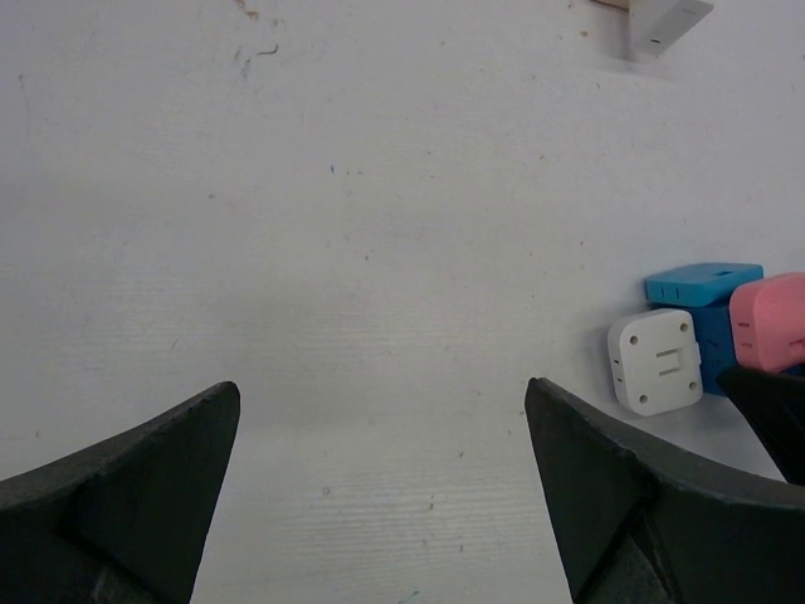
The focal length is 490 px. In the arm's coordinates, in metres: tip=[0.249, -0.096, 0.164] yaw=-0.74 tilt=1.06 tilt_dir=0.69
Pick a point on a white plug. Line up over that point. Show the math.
White plug: pixel (655, 359)
Going straight down, the gripper lands at: (331, 395)
Gap right in the picture: about 0.209 m
Gap up in the picture: about 0.023 m
Picture right, in the arm's axes = (cos(yaw), sin(yaw)) = (cos(-0.74), sin(-0.74)) = (0.738, -0.674)
Picture up, in the arm's axes = (-sin(yaw), cos(yaw)) = (0.674, 0.738)
Move = gap right * picture right + gap up * picture up = 0.209 * (0.738, -0.674) + 0.023 * (0.674, 0.738) = (0.170, -0.124) m
Target = tip + move = (0.249, -0.096) + (0.170, -0.124) = (0.419, -0.220) m
Length of the move = sqrt(0.170^2 + (-0.124)^2) = 0.210 m
Lined up before the move (within 0.02 m)? 0.210 >= 0.02, so no
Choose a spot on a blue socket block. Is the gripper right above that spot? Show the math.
Blue socket block: pixel (692, 286)
Going straight down, the gripper lands at: (331, 395)
Gap right in the picture: about 0.223 m
Gap up in the picture: about 0.068 m
Picture right, in the arm's axes = (cos(yaw), sin(yaw)) = (cos(-0.74), sin(-0.74)) = (0.738, -0.674)
Picture up, in the arm's axes = (-sin(yaw), cos(yaw)) = (0.674, 0.738)
Move = gap right * picture right + gap up * picture up = 0.223 * (0.738, -0.674) + 0.068 * (0.674, 0.738) = (0.210, -0.100) m
Target = tip + move = (0.249, -0.096) + (0.210, -0.100) = (0.459, -0.196) m
Length of the move = sqrt(0.210^2 + (-0.100)^2) = 0.233 m
Lined up (within 0.02 m)? 0.233 >= 0.02, so no
